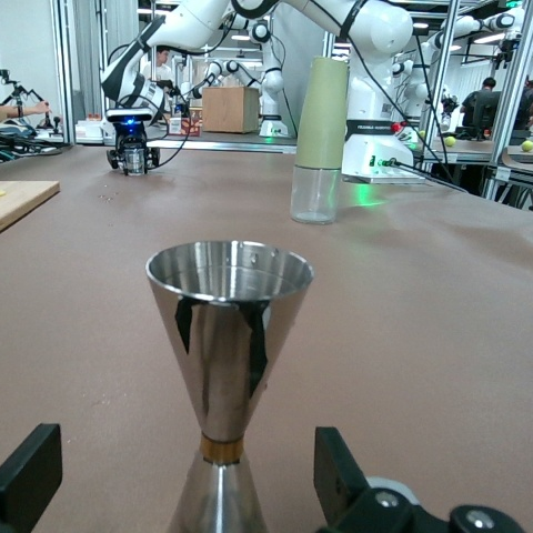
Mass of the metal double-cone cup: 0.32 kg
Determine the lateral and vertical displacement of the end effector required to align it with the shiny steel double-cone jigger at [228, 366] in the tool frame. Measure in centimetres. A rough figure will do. 1 right, then 4 up
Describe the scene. A shiny metal double-cone cup stands on a brown work surface, close to the camera. Behind it is a green and clear cylindrical container, with white robot arms and a cardboard box further back. The setting looks like a robotics lab, with metal frames, cables and people in the background.
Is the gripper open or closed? The gripper is open.
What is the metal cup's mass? 0.32 kg
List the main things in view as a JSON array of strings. ["metal double-cone cup", "green and clear container", "white robot arms", "cardboard box", "brown work surface", "wooden board", "black gripper fingers", "cables"]
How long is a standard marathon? A standard marathon is about 42.195 kilometres long.
